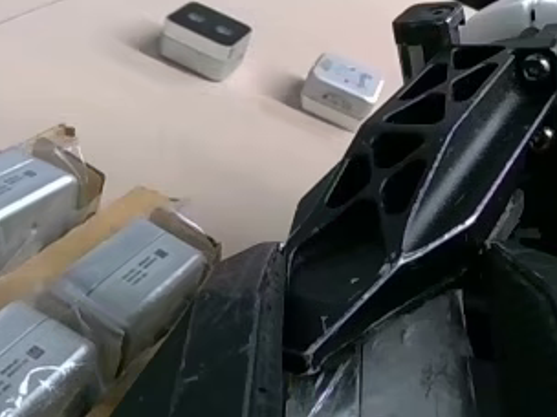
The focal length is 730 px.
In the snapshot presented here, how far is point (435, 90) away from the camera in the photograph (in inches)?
4.82

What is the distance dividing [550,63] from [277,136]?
0.816ft

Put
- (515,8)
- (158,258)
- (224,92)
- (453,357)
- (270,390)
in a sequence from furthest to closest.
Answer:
(224,92), (158,258), (515,8), (453,357), (270,390)

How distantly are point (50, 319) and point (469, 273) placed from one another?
0.357 feet

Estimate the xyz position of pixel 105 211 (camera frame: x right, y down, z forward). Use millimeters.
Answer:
(-55, 1, 235)

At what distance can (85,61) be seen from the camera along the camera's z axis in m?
0.371

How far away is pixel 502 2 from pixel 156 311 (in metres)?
0.115

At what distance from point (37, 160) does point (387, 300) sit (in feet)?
0.515

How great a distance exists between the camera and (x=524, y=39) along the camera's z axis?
0.440 feet

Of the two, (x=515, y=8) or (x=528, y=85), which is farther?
(x=515, y=8)

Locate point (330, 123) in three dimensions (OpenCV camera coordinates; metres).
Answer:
(0.029, -0.047, 0.400)

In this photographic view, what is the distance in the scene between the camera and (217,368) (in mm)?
69

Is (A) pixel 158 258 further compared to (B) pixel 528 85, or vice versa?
(A) pixel 158 258

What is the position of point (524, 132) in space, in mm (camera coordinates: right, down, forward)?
(42, -13, 121)

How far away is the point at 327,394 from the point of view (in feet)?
0.312

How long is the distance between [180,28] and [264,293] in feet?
1.090

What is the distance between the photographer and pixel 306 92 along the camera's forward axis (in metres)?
0.400

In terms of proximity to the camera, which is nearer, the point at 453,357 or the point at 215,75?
the point at 453,357

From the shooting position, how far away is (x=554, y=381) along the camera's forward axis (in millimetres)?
70

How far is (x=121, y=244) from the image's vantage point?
0.664ft

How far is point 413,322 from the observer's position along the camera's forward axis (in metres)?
0.099

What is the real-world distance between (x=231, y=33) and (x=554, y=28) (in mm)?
282

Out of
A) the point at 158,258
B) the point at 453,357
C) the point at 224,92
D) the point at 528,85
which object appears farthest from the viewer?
the point at 224,92
